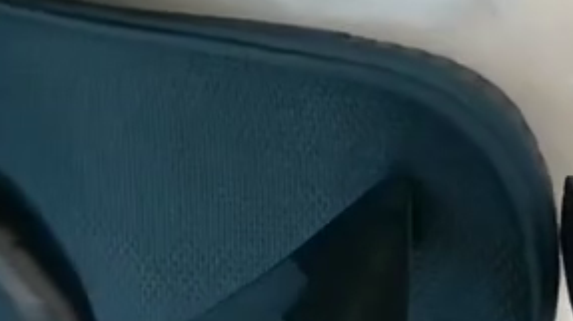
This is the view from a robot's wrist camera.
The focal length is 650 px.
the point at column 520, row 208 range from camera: 3.9in.
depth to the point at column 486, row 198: 4.0in.
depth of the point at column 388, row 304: 3.3in.
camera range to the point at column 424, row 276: 4.3in.
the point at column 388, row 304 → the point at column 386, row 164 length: 1.1in.
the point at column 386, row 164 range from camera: 4.2in.
